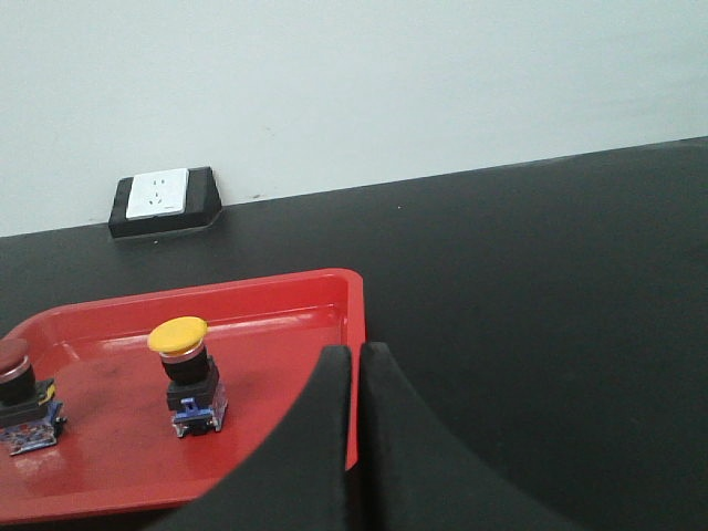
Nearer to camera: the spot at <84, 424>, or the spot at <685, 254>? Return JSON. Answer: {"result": "spot at <84, 424>"}
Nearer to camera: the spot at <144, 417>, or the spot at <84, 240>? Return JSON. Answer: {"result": "spot at <144, 417>"}
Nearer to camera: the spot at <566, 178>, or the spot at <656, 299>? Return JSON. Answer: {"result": "spot at <656, 299>"}
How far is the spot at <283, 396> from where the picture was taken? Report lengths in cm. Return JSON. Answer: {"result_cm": 41.5}
